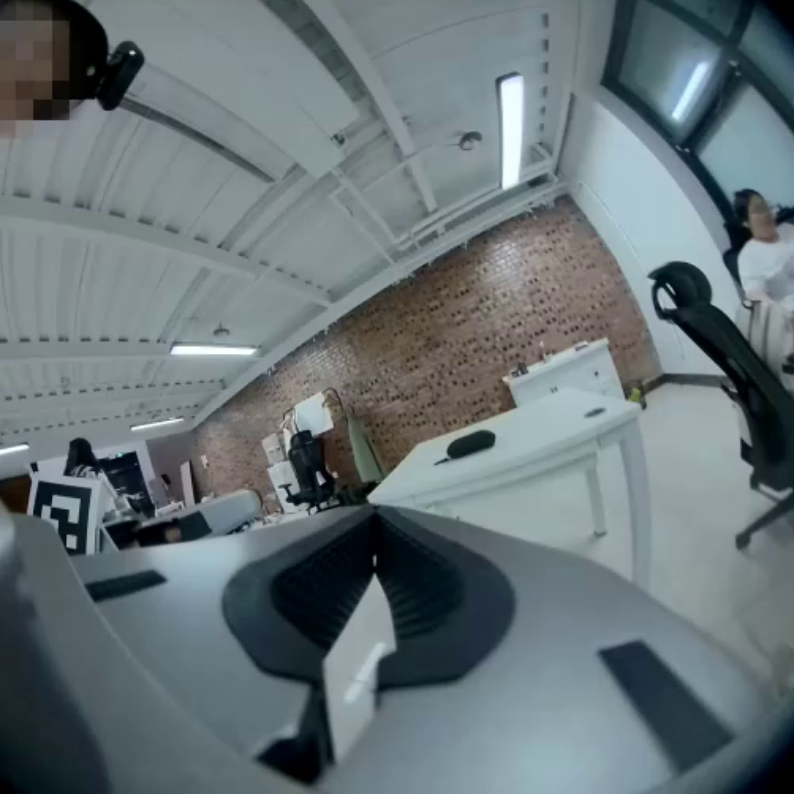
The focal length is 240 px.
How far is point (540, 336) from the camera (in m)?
2.188
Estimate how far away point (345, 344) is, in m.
3.217
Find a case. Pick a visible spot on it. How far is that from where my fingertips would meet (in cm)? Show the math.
Where the fingertips would meet: pixel (357, 504), depth ≈ 10.7 cm
Case: pixel (467, 445), depth ≈ 72.9 cm
Ahead = object depth − fingertip depth = 72.9 − 10.7 = 62.2 cm
Right of the fingertips ≈ 31.1 cm
Down from the fingertips ≈ 11.9 cm
Distance = √(ahead² + right² + down²) = √(62.2² + 31.1² + 11.9²) = 70.6 cm
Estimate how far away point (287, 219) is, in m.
1.792
